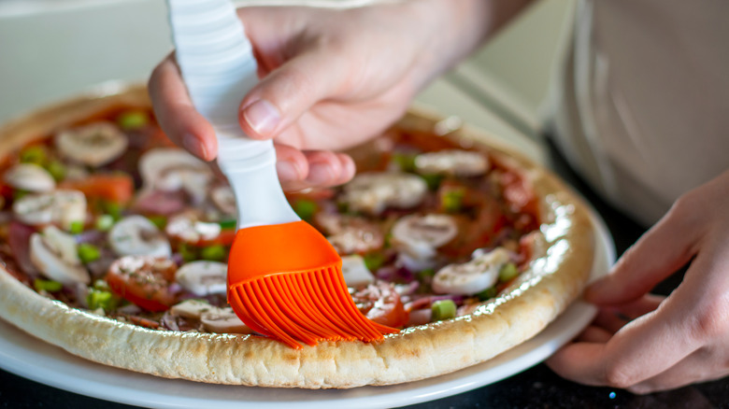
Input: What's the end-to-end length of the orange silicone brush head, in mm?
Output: 61 mm.
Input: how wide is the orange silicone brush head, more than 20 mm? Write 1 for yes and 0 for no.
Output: 1
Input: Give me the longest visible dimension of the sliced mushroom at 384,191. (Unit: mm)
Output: 43 mm.
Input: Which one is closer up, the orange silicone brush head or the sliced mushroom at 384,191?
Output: The orange silicone brush head.
